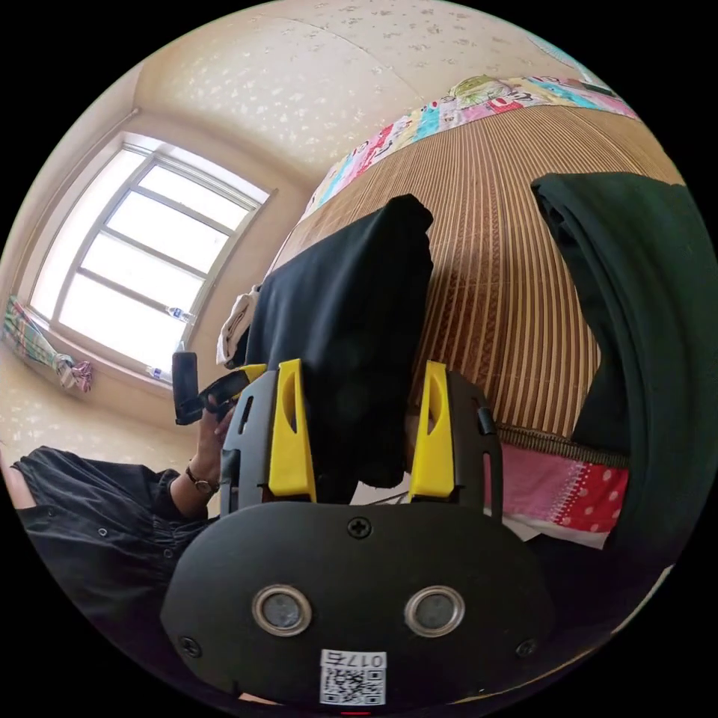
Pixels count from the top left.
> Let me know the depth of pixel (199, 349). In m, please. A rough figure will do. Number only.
1.41
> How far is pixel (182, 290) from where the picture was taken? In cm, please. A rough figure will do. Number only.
138
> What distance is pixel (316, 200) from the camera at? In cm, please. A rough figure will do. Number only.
114
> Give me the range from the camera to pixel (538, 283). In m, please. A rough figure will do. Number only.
0.16
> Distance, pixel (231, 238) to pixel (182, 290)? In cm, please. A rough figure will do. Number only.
66
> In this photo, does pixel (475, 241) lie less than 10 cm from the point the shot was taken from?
No.
